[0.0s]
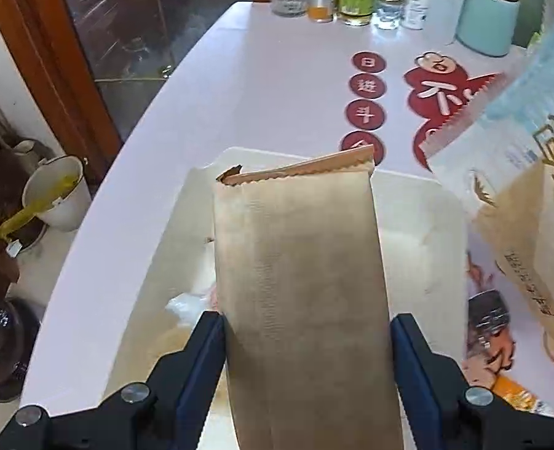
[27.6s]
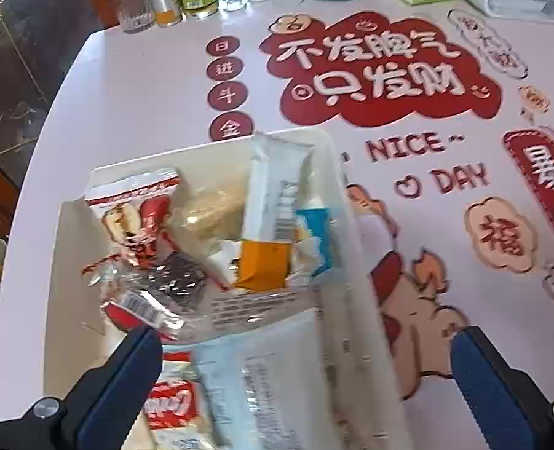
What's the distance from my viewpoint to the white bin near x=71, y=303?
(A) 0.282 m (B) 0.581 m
(A)
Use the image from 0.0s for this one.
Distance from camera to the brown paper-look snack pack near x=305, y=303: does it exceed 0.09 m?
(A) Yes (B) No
(A)
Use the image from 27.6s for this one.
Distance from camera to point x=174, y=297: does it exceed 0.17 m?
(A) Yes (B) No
(A)
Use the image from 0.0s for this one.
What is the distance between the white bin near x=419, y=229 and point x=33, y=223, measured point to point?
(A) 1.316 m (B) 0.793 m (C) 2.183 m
(A)
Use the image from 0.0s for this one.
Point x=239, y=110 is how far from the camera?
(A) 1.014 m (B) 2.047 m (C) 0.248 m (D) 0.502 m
(D)
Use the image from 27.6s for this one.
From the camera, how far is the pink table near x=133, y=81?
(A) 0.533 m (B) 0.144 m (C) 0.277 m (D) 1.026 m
(A)
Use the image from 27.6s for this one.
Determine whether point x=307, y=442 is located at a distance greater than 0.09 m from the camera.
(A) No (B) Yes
(B)
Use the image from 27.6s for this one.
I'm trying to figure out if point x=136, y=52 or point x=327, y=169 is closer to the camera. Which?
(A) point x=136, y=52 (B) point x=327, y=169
(B)
